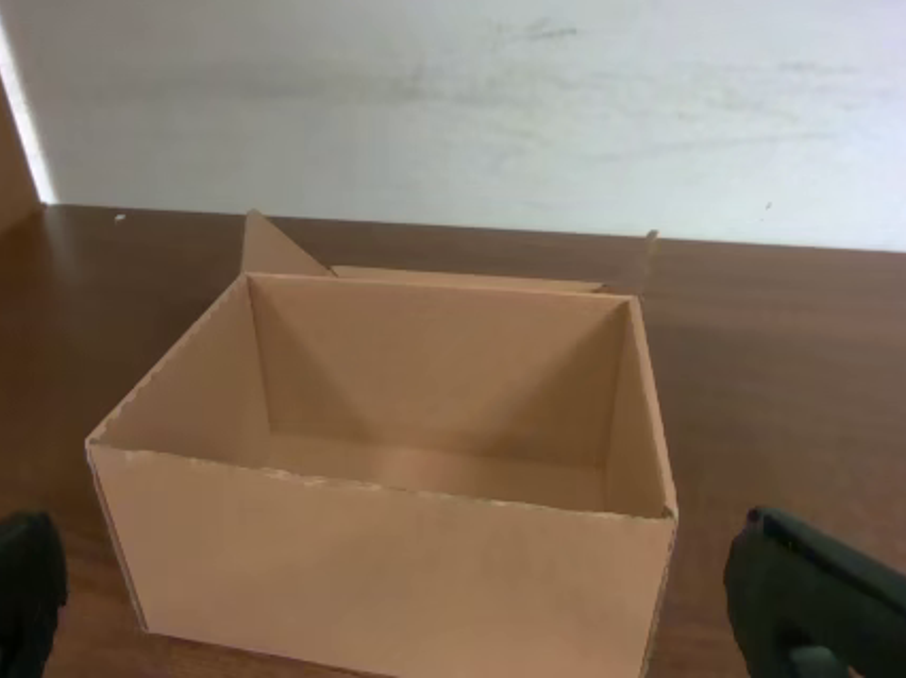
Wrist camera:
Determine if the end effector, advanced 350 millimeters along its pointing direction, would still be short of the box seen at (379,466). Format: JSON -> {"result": false}
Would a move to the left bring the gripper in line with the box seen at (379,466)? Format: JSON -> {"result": true}
